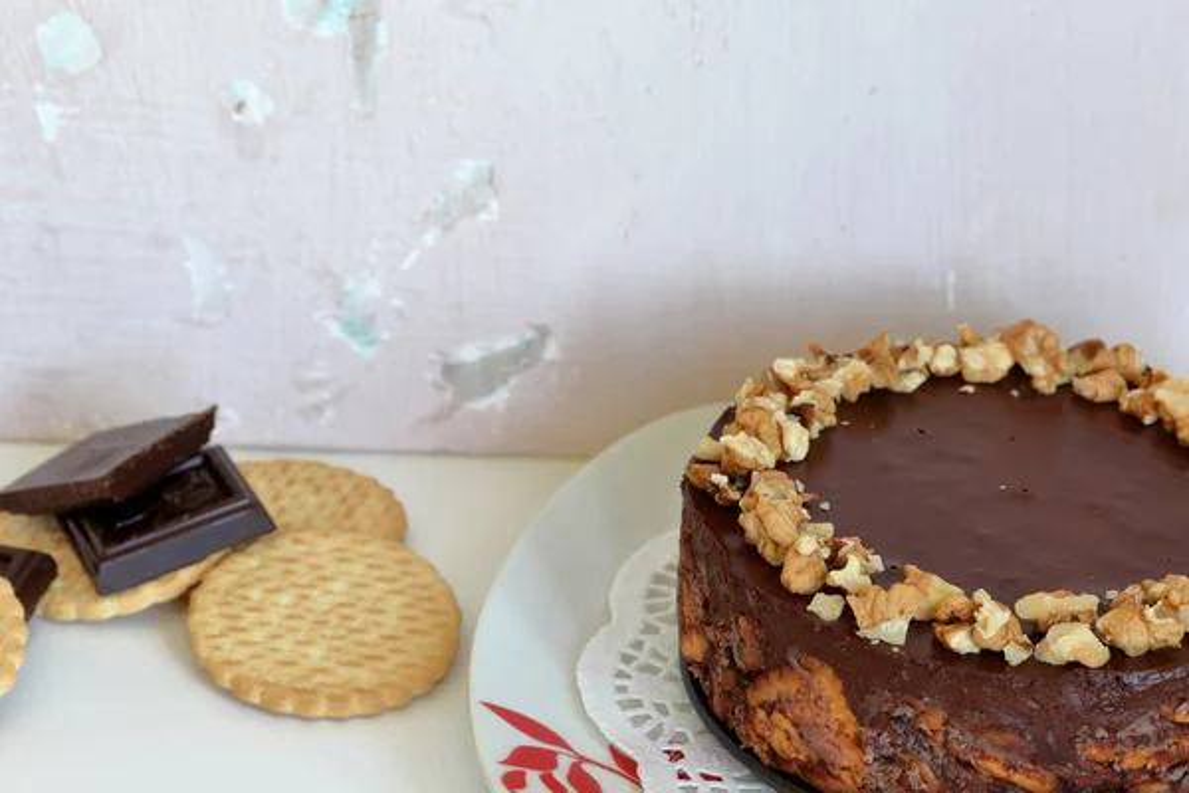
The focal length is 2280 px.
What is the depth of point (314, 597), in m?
0.558
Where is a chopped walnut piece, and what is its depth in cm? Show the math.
Position in the image: (1057, 607)
Opposite edges: (1015, 609), (1096, 607)
Size in the image = sqrt((1096 - 1015)**2 + (609 - 607)**2) = 81 px
True size ~ 1.6 cm
Distance = focal length * true size / size in the image = 2280 * 1.6 / 81 = 45.0 cm
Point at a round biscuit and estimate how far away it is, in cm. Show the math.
Position in the image: (325, 625)
Opposite edges: (189, 623), (458, 627)
Size in the image = sqrt((458 - 189)**2 + (627 - 623)**2) = 269 px
True size ~ 6.5 cm
Distance = focal length * true size / size in the image = 2280 * 6.5 / 269 = 55.1 cm
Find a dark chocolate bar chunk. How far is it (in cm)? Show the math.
Position in the image: (167, 524)
Opposite edges: (80, 558), (252, 492)
Size in the image = sqrt((252 - 80)**2 + (558 - 492)**2) = 184 px
True size ~ 4.6 cm
Distance = focal length * true size / size in the image = 2280 * 4.6 / 184 = 57.0 cm
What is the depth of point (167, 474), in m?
0.579
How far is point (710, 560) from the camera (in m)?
0.494
